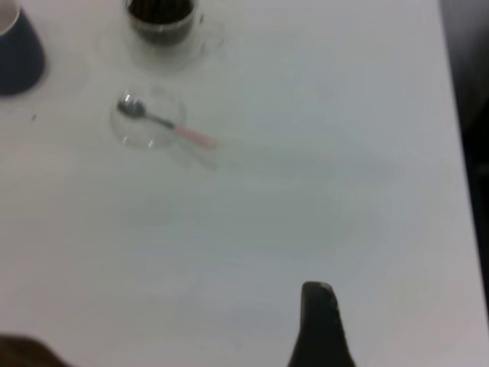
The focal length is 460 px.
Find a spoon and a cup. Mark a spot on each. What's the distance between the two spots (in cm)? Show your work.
Spoon: at (131, 106), depth ≈ 56.0 cm
Cup: at (23, 61), depth ≈ 53.1 cm
Difference across the image ≈ 12.4 cm
Depth difference = 56.0 - 53.1 = 2.9 cm
Total distance = sqrt(difference across the image^2 + depth difference^2) = sqrt(12.4^2 + 2.9^2) = 12.7 cm
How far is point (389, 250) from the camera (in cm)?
50.2
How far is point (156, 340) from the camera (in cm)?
44.4
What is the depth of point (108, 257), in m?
0.48
